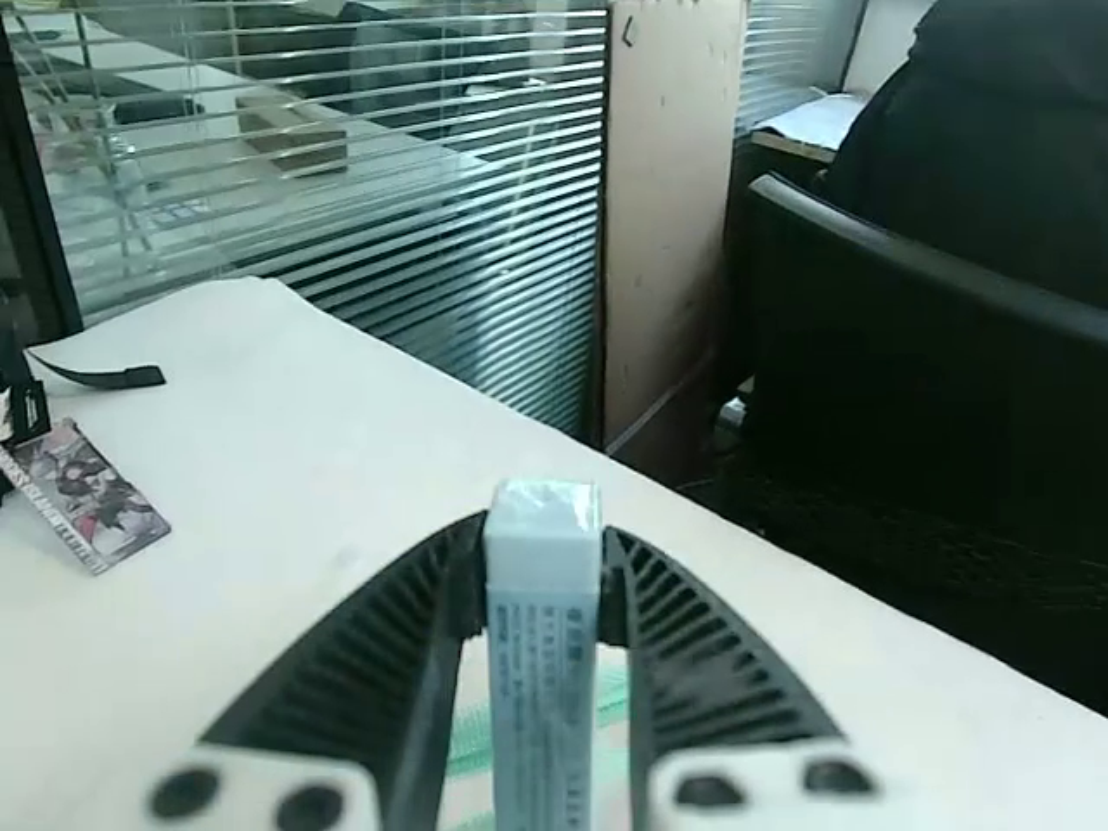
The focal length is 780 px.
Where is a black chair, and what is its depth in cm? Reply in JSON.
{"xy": [901, 347], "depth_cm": 61.0}
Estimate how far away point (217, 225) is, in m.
0.753
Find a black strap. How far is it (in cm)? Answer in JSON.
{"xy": [135, 378], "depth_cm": 59.3}
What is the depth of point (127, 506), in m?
0.477
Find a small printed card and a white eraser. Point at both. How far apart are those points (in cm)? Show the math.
Small printed card: pixel (87, 492), depth ≈ 47.0 cm
White eraser: pixel (542, 667), depth ≈ 12.3 cm
Difference in the image plane ≈ 28.6 cm
Depth difference = 47.0 - 12.3 = 34.7 cm
Straight-line distance = √(difference in the image plane² + depth difference²) = √(28.6² + 34.7²) = 45.0 cm
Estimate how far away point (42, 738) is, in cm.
36.8
